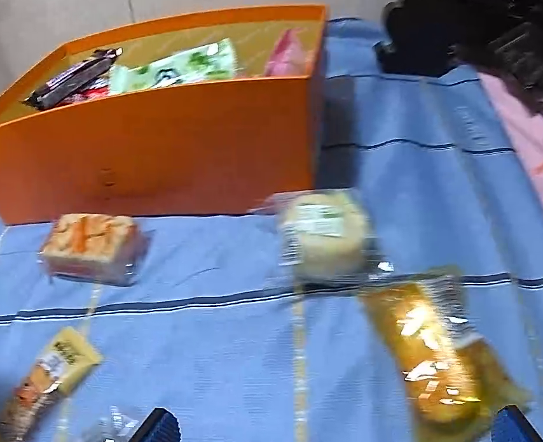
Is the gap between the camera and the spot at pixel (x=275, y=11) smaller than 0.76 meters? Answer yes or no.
Yes.
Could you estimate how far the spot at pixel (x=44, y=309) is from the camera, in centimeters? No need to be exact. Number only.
27
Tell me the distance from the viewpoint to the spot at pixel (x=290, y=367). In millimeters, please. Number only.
215
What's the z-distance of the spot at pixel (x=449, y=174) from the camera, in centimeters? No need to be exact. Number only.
33
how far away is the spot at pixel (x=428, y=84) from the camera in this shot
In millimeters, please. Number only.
469
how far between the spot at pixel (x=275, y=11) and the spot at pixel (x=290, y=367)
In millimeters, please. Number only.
357
